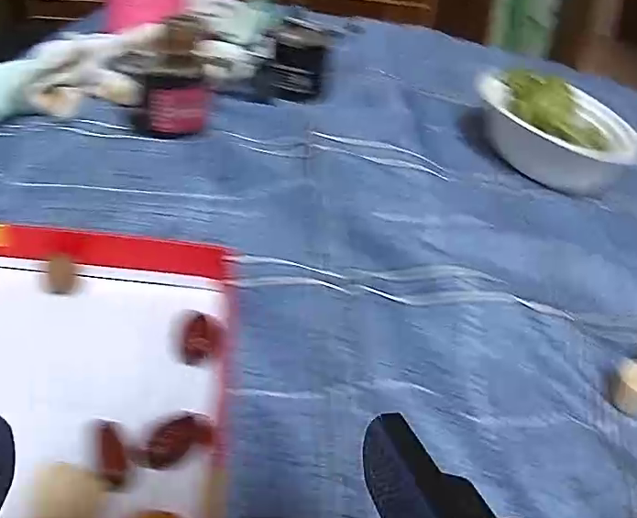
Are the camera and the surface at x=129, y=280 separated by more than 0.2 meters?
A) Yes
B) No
A

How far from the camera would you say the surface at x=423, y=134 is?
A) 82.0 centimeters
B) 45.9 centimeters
B

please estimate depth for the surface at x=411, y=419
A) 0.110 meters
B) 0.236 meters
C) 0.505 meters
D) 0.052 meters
B

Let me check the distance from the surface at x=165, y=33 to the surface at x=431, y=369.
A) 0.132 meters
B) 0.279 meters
B

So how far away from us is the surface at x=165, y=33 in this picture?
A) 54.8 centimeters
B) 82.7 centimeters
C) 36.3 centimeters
C

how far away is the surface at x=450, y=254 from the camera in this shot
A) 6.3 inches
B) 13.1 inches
B

